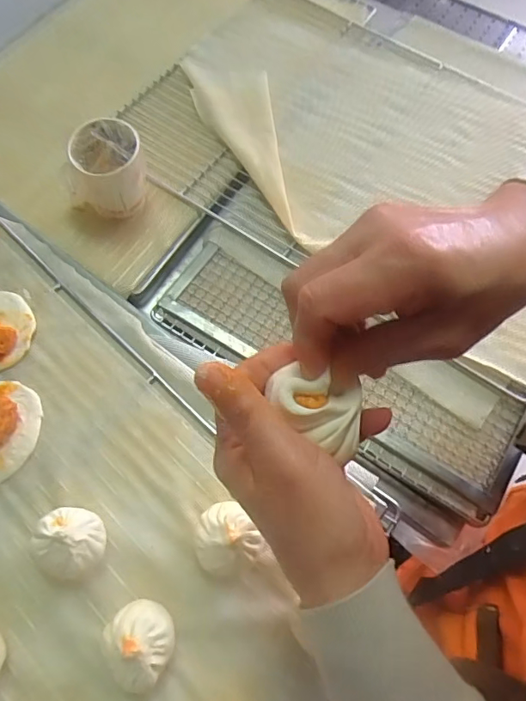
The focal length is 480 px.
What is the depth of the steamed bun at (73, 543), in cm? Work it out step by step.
Edges: (30, 543), (106, 543)
Actual size ~ 6.1 cm
Size in the image = 106 - 30 = 76 px
Depth = focal length * actual size / size in the image = 480 * 6.1 / 76 = 38.5 cm
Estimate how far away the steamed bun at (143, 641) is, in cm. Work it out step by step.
Edges: (138, 599), (138, 694)
Actual size ~ 7.2 cm
Size in the image = 694 - 599 = 95 px
Depth = focal length * actual size / size in the image = 480 * 7.2 / 95 = 36.4 cm
